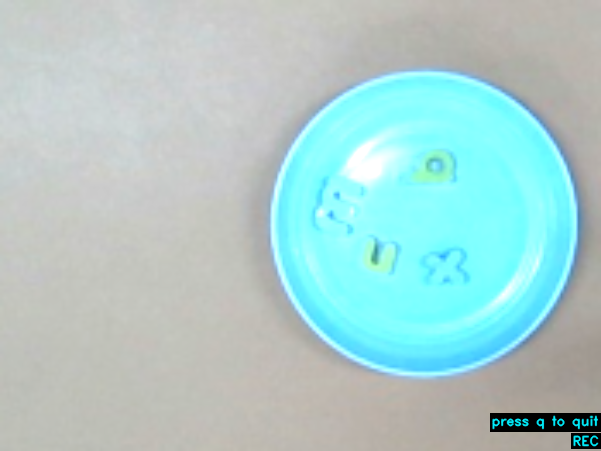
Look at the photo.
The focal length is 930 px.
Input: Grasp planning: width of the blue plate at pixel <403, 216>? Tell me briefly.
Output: Just about 20.1 centimetres.
